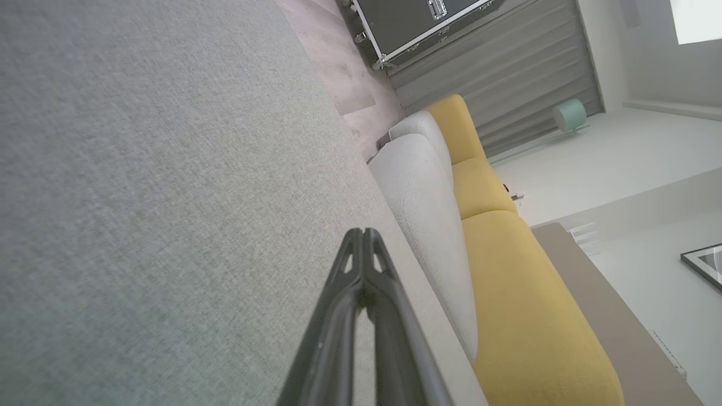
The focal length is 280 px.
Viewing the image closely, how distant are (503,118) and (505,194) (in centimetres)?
192.6

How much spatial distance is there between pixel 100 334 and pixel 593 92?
13.805 feet

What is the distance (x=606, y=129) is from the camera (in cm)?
259.1

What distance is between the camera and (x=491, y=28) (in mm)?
2913

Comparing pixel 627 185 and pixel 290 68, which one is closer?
pixel 290 68

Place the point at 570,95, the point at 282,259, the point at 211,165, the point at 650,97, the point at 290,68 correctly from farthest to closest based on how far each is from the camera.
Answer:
the point at 570,95 → the point at 650,97 → the point at 290,68 → the point at 282,259 → the point at 211,165

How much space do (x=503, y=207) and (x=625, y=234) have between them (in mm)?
858

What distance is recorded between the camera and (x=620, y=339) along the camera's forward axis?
0.986m

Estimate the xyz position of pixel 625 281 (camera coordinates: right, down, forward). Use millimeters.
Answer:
(1471, 368, 1467)

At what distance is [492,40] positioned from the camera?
296.3cm

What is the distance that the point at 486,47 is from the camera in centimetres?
299.9

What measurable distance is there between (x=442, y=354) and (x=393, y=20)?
250.9 cm

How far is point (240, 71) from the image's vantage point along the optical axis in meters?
0.204

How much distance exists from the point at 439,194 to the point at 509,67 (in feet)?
9.581

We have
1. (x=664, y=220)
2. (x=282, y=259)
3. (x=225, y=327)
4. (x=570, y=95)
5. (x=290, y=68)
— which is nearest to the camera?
(x=225, y=327)

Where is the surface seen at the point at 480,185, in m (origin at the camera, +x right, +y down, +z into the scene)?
(0.876, -0.213, 2.000)

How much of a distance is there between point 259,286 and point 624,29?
4.041 m

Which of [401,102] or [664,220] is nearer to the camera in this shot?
[664,220]

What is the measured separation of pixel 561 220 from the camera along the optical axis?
1.769m

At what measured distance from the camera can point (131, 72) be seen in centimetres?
12.9

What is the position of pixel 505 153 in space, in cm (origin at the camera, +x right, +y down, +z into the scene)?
(177.6, -75.2, 334.5)

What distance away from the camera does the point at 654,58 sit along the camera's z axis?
7.678ft

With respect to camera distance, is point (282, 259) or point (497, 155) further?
point (497, 155)
